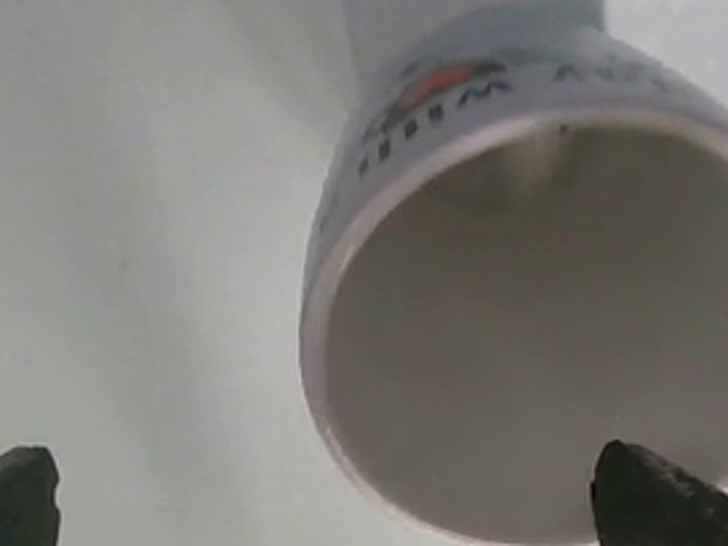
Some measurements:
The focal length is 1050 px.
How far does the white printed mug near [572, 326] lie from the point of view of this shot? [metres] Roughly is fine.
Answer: 0.18 metres.
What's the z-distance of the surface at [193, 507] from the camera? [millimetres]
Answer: 259 millimetres.
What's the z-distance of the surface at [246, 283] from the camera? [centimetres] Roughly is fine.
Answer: 23 centimetres.
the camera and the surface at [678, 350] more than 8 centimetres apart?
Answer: Yes.
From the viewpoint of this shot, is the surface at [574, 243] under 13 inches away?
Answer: Yes.
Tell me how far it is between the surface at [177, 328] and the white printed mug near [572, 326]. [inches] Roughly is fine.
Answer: 4 inches.
